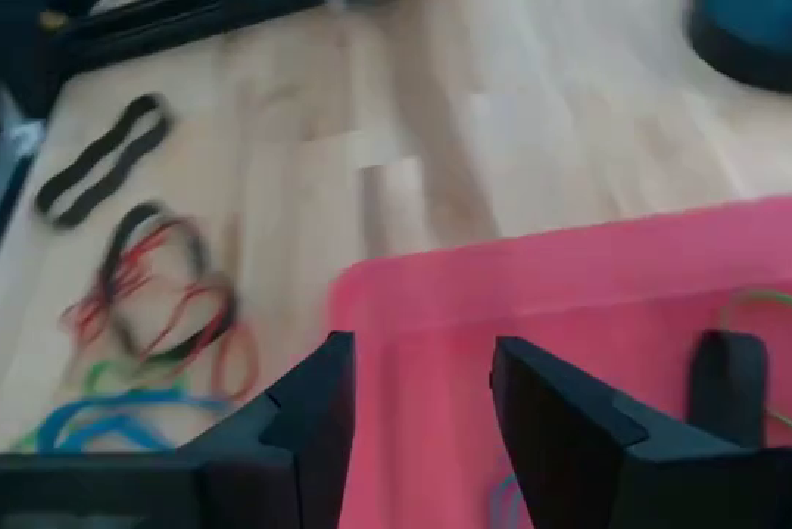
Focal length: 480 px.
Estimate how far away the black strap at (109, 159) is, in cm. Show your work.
True size ≈ 14.1 cm
Edges: (46, 219), (165, 106)
Size in pixels = √((165 − 46)² + (219 − 106)²) = 164 px
Distance from the camera = focal length × true size / size in pixels = 480 × 14.1 / 164 = 41.3 cm
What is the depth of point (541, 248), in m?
0.215
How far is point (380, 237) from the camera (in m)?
0.313
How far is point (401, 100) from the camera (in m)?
0.374
